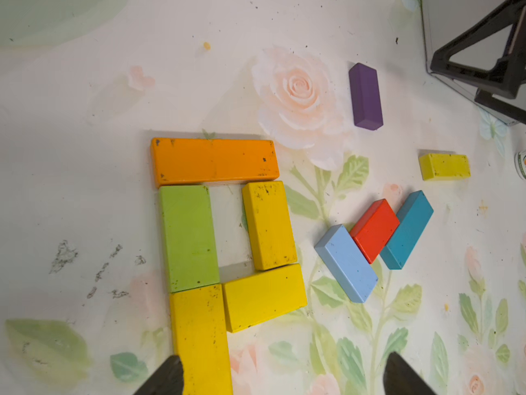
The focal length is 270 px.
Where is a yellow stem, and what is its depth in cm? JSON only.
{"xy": [203, 373], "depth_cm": 16.0}
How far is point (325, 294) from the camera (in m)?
0.232
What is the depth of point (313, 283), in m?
0.227
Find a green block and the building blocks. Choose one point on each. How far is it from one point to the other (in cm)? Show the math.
Green block: at (188, 237), depth ≈ 16.9 cm
Building blocks: at (215, 162), depth ≈ 18.7 cm
Gap across the image ≈ 4.8 cm
Depth gap = 18.7 - 16.9 = 1.8 cm
Straight-line distance = √(gap across the image² + depth gap²) = √(4.8² + 1.8²) = 5.1 cm
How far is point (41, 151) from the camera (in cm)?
15.1
